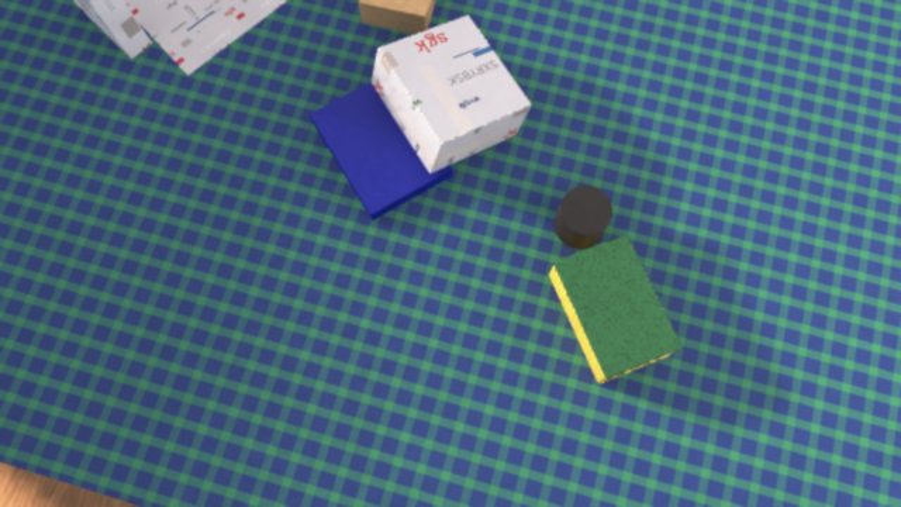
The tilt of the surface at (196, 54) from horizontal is 0°.
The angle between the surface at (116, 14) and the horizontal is 90°.
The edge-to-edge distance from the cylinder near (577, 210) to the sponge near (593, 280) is 0.8 cm.
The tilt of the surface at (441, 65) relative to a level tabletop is 13°.
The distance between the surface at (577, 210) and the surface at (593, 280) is 5.9 cm.
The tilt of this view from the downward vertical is 17°.
